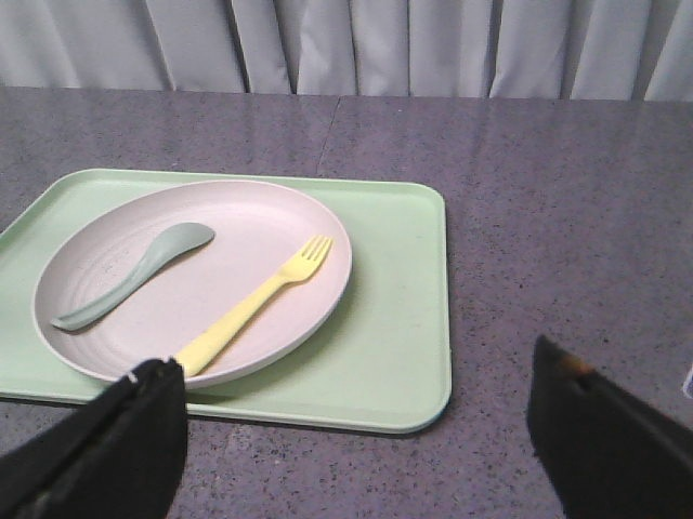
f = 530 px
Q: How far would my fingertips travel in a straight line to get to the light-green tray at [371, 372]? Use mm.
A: 236
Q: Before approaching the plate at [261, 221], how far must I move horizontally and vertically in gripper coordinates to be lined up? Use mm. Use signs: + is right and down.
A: -78, 73
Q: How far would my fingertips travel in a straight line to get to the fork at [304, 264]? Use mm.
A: 308
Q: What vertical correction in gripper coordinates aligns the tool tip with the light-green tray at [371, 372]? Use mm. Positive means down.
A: 127
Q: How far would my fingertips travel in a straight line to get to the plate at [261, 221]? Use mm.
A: 367
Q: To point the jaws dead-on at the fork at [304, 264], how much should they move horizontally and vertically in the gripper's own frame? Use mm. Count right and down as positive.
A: -36, 90
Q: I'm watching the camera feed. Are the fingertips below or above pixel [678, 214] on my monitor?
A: below
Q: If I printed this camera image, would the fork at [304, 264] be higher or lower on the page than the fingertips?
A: higher
